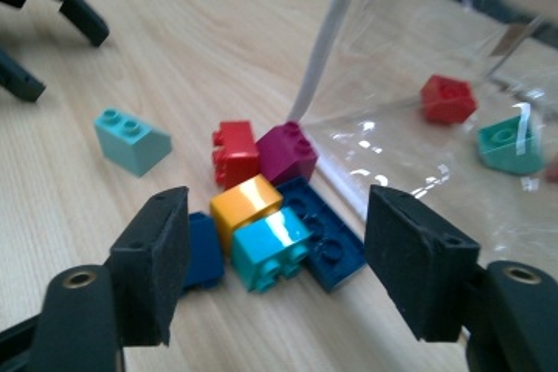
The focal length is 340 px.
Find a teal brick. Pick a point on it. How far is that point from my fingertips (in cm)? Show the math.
Where the fingertips would meet: pixel (277, 205), depth ≈ 11.2 cm
Teal brick: pixel (132, 141), depth ≈ 19.0 cm
Ahead = object depth - fingertip depth = 19.0 - 11.2 = 7.8 cm
Right of the fingertips ≈ -7.5 cm
Down from the fingertips ≈ -3.2 cm
Straight-line distance = √(ahead² + right² + down²) = √(7.8² + (-7.5)² + (-3.2)²) = 11.3 cm
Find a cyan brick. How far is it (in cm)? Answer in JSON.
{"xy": [272, 248], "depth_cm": 15.2}
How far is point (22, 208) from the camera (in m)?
0.19
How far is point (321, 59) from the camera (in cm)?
20.1
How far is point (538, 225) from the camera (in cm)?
21.8
